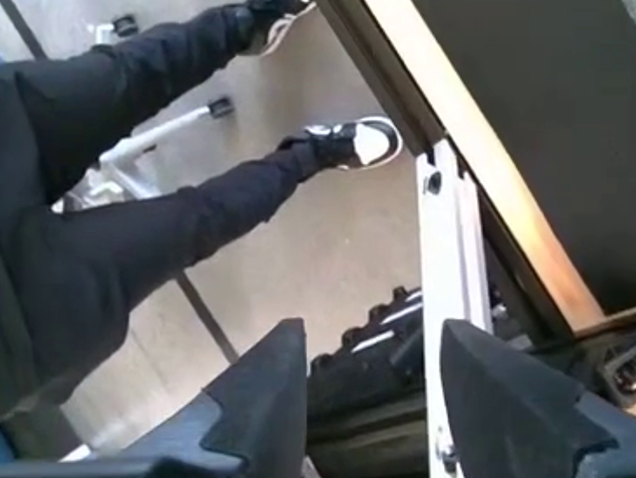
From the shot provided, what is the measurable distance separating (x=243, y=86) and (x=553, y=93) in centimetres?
134.9

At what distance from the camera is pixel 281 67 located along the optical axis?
139.4 centimetres

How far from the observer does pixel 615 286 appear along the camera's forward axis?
234mm

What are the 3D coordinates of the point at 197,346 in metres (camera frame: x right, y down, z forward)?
(-0.432, 0.387, 2.051)

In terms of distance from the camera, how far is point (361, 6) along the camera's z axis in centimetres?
25.7

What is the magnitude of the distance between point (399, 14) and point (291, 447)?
21.3 cm

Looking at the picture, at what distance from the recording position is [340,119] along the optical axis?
1348 mm

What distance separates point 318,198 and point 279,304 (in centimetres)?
40.0

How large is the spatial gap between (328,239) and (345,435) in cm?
114.0

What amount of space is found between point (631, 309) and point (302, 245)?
52.22 inches

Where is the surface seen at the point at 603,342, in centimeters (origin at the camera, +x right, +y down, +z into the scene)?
(11.6, 4.2, 22.5)

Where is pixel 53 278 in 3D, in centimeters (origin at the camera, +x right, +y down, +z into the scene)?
(-28.3, 4.2, 61.0)

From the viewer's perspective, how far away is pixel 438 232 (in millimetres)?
241

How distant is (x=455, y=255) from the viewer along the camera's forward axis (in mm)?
229

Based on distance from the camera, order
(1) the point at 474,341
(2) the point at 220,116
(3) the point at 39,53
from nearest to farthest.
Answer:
(1) the point at 474,341
(2) the point at 220,116
(3) the point at 39,53

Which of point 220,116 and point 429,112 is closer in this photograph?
point 429,112

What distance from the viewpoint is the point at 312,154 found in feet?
4.212

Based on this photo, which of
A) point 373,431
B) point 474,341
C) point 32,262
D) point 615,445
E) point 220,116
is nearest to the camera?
point 615,445

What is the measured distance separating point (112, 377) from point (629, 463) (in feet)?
9.037

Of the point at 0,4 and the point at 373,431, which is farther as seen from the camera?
the point at 0,4

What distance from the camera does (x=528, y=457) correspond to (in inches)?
2.74

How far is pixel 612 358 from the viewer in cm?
21.2

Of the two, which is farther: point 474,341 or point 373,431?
point 373,431
